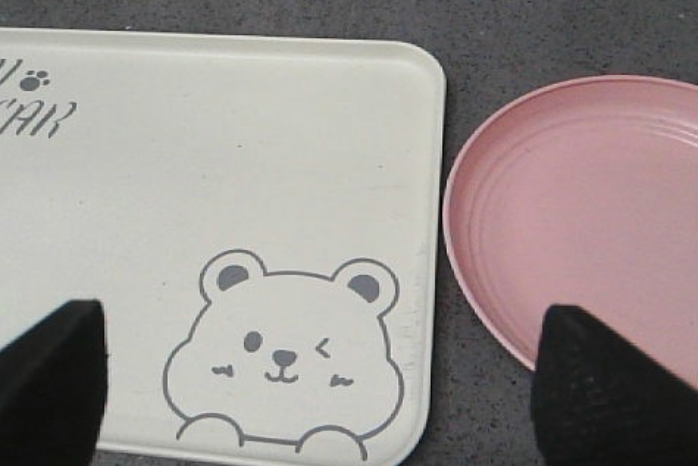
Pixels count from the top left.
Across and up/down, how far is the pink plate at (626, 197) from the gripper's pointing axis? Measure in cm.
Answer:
right: 17 cm; down: 8 cm
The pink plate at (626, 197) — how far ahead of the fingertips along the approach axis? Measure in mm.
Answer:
261 mm
